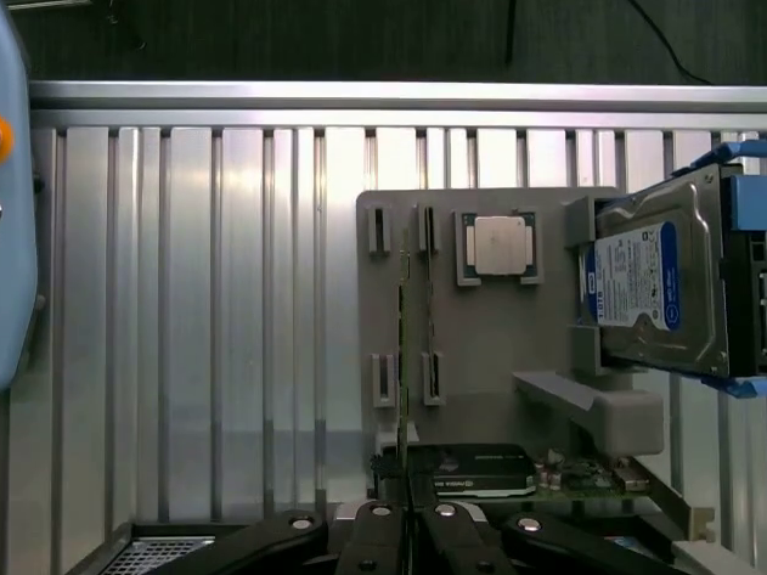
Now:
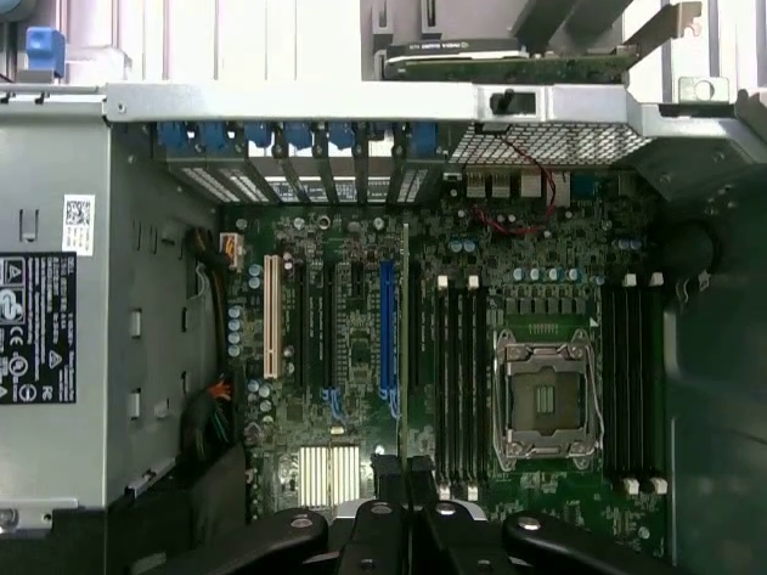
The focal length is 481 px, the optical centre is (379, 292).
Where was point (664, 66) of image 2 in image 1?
[672, 399]
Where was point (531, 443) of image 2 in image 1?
out of view
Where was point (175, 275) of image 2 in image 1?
out of view
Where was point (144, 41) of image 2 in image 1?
[138, 389]
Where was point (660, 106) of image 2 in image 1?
out of view
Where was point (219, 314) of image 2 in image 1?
out of view
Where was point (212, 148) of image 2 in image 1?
out of view
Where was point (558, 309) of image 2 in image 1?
out of view
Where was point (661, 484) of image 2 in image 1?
out of view
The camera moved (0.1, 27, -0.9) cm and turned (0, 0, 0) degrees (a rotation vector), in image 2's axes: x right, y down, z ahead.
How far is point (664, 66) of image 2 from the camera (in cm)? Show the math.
Same point in image 1: (672, 399)
Lens distortion: small
With the camera's turn undone = (672, 399) rotated by (0, 0, 0) degrees = (672, 399)
Disparity in y = 399 - 66 = 333 px
Pixels from centre = 399 - 292 = 107 px
Depth = (focal length * move down - pixels from centre * move ahead) / disparity = (481 * 27 - 107 * (-0.9)) / 333 = (12987 - (-96.3)) / 333 = 13083.3 / 333 = 39.3 cm
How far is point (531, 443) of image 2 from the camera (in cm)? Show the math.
Same point in image 1: out of view, so can't triangulate
Depth ~ 34.7 cm
